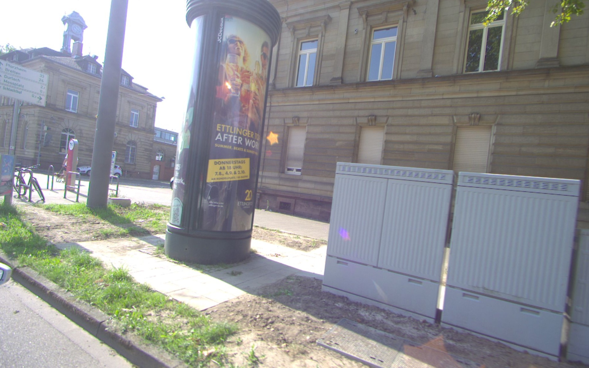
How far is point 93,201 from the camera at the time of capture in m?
7.98

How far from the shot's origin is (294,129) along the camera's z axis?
45.7 ft

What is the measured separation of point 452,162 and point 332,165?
439 centimetres

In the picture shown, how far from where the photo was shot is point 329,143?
12626 mm

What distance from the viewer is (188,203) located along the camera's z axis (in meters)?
4.97

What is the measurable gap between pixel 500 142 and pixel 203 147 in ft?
30.4

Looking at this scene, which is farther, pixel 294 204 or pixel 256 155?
pixel 294 204

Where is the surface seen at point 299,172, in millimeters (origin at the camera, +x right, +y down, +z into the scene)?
(188, -857, 13732)

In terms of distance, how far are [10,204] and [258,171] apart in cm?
578

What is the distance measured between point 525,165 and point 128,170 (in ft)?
129

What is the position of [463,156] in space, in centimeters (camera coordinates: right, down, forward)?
(573, -117, 1037)

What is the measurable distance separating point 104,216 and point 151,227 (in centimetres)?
150

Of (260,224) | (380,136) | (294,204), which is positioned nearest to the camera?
(260,224)

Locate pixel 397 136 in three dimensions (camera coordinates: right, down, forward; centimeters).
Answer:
(374, -197, 1119)

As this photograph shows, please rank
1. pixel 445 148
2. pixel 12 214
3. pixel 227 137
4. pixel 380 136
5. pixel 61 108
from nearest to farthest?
1. pixel 227 137
2. pixel 12 214
3. pixel 445 148
4. pixel 380 136
5. pixel 61 108

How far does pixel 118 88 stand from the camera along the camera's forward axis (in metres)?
8.19

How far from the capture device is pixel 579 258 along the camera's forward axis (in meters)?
2.95

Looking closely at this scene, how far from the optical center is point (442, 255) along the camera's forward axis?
11.0 feet

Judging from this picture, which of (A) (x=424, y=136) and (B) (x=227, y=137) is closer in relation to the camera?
(B) (x=227, y=137)

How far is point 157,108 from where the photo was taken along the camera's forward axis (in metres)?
39.6

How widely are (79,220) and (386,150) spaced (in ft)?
31.9

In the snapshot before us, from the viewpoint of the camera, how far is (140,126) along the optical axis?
125 feet

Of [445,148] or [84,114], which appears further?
[84,114]
